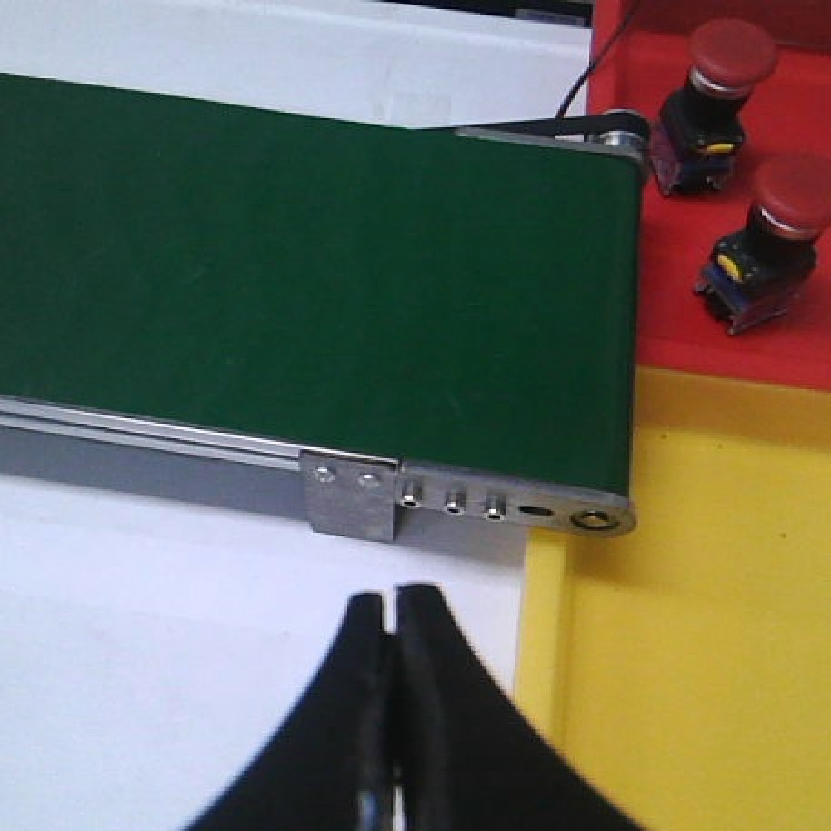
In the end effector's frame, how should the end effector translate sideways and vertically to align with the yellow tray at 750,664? 13.1 cm to the right, 13.4 cm down
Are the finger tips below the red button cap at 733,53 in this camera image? Yes
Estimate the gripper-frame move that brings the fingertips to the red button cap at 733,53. 14.3 cm to the right, 8.0 cm up, 32.0 cm forward
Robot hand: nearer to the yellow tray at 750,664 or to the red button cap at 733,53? The yellow tray
